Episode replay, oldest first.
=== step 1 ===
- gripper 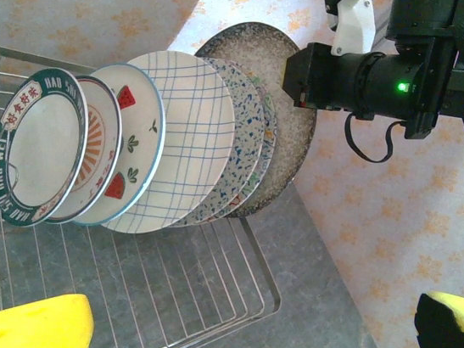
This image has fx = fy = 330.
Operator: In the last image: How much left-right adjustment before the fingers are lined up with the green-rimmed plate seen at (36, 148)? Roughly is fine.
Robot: 26 centimetres left
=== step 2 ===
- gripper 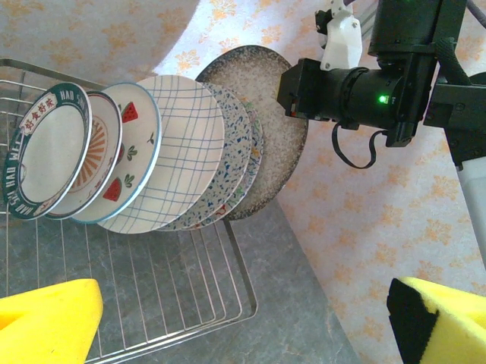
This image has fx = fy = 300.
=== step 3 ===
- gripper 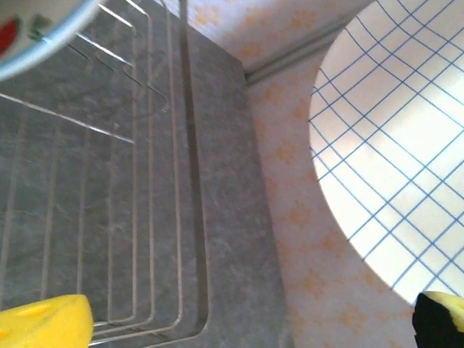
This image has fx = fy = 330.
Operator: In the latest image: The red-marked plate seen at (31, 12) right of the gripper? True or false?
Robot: false
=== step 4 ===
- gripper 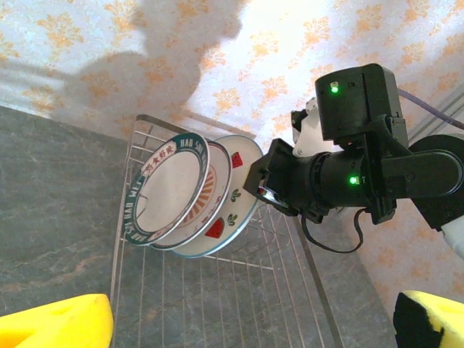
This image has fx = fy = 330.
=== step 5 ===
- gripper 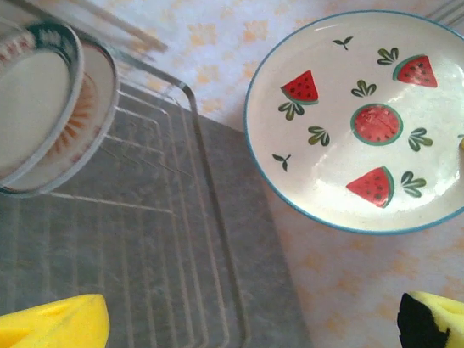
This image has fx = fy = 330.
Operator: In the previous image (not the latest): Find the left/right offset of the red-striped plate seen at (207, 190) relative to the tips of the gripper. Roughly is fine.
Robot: 6 centimetres left
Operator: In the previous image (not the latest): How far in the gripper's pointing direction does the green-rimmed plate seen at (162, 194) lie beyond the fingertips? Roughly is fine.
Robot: 36 centimetres
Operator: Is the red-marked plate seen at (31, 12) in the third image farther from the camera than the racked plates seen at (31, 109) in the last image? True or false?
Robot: false
